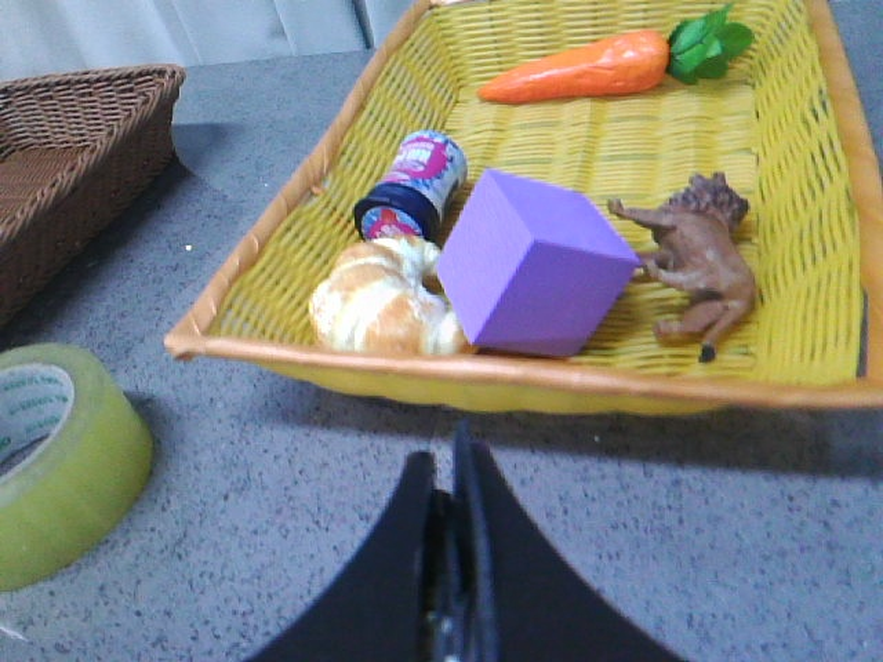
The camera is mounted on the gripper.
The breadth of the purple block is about three inches.
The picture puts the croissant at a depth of twelve inches.
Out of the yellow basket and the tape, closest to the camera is the tape.
